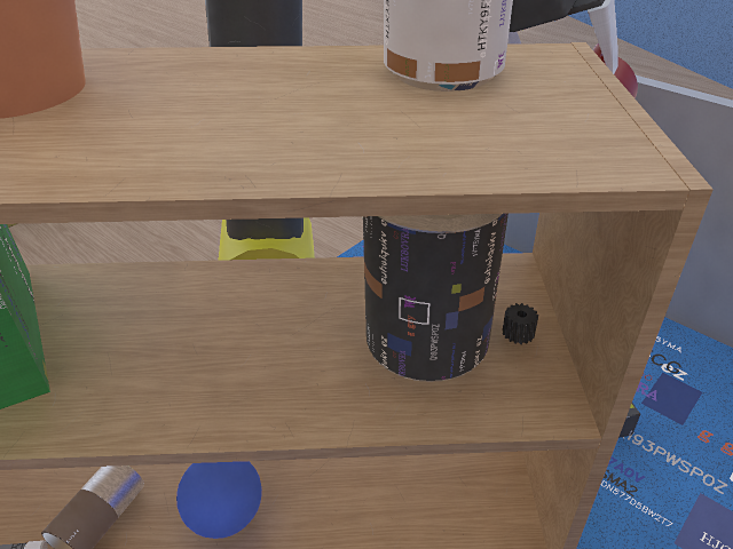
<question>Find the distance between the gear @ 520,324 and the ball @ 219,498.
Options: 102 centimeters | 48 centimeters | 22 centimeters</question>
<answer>22 centimeters</answer>
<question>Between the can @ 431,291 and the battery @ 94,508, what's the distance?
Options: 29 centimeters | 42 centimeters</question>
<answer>29 centimeters</answer>
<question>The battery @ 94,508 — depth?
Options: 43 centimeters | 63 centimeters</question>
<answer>43 centimeters</answer>
